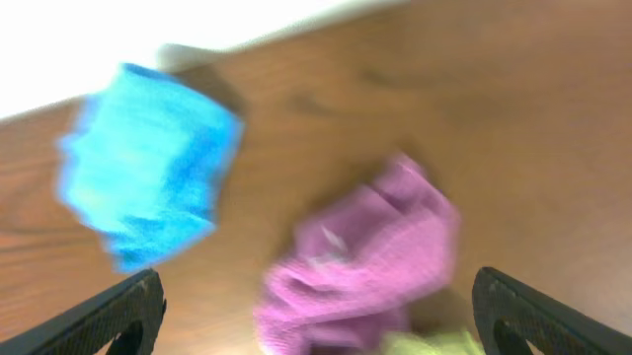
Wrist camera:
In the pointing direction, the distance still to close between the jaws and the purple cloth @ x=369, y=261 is 12.1cm.
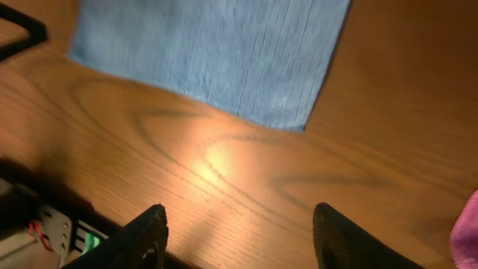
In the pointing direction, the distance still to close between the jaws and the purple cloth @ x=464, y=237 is 8.3cm.
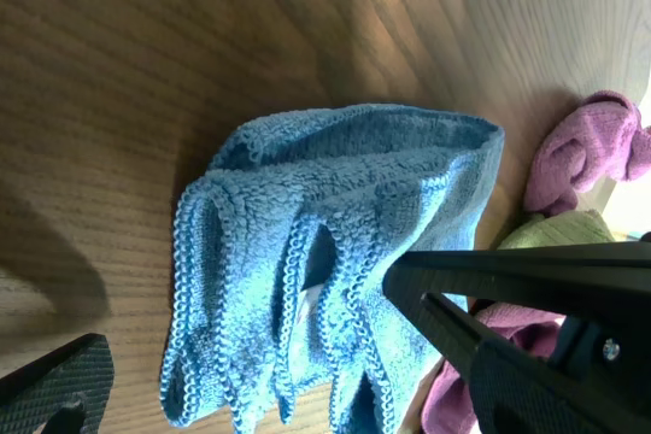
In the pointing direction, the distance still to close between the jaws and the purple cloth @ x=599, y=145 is 25.9cm.
